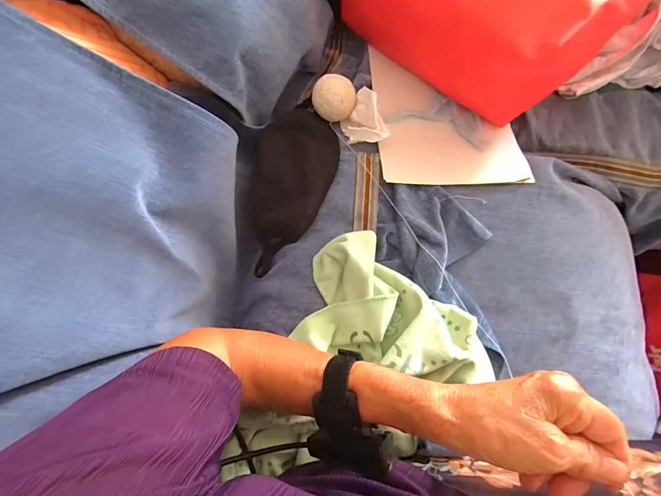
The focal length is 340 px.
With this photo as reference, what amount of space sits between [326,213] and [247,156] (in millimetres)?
158

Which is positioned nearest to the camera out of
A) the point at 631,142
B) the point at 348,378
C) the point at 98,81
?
the point at 348,378

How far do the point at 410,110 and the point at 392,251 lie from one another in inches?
8.05

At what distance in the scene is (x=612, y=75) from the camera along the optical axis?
0.460m

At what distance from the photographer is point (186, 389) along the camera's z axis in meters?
0.233

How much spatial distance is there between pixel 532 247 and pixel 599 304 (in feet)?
0.338

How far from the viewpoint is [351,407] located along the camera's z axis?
259mm

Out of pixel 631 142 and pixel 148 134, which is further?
pixel 631 142

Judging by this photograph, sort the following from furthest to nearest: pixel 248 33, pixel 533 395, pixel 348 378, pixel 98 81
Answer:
1. pixel 248 33
2. pixel 98 81
3. pixel 348 378
4. pixel 533 395

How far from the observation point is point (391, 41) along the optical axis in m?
0.467

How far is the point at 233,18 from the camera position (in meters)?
0.382

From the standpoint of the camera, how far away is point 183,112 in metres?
0.368

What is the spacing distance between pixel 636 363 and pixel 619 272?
11.2 centimetres

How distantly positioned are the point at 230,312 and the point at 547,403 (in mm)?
361

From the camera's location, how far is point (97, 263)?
0.320 metres

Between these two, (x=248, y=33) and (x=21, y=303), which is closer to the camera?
(x=21, y=303)

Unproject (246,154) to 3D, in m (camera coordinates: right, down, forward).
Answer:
(-0.118, -0.131, 0.480)

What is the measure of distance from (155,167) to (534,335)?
45.5 centimetres

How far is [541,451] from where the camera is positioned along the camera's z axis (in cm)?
20.0

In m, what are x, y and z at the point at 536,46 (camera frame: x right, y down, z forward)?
(0.209, -0.204, 0.347)

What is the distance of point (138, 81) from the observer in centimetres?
35.5

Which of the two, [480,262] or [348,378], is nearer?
[348,378]

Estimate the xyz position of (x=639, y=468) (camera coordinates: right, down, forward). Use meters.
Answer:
(0.302, 0.215, 0.333)
